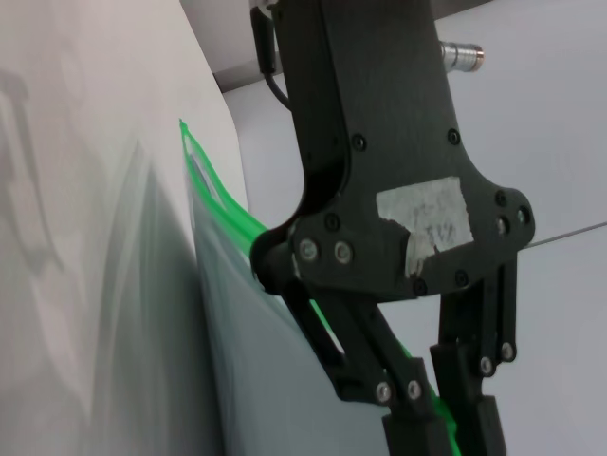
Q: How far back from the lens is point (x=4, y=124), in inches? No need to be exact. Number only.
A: 7
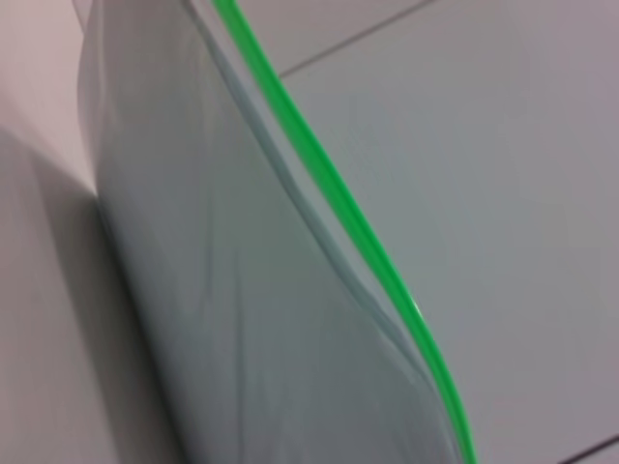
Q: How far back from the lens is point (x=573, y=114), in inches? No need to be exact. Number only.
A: 19
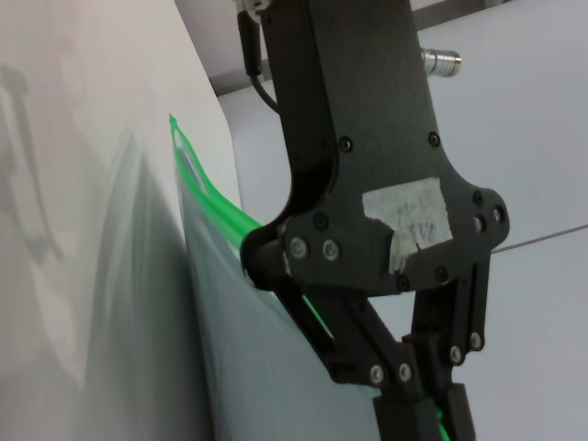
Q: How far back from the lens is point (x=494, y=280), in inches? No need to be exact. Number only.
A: 21
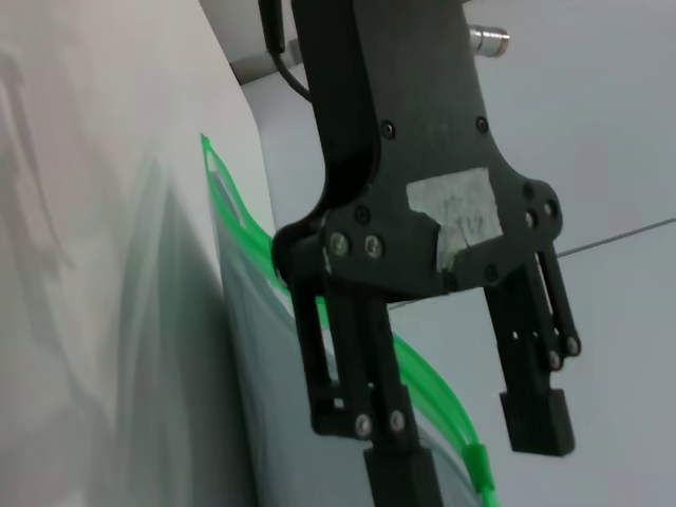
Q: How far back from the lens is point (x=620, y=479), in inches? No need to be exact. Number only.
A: 17
